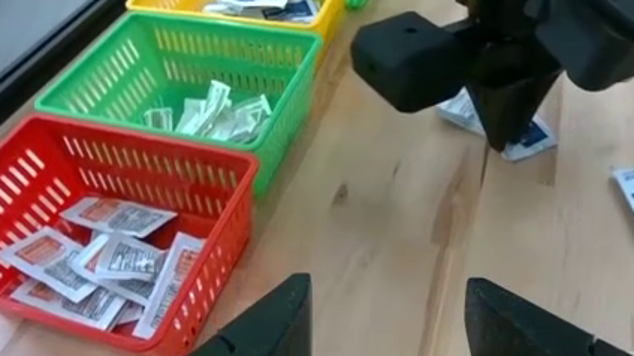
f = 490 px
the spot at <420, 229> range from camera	31.1 cm
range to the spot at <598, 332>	24.9 cm
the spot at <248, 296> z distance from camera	27.9 cm
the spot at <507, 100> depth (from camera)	28.0 cm
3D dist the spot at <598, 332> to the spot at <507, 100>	14.0 cm
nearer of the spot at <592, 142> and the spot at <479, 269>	the spot at <479, 269>
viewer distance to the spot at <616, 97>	36.9 cm
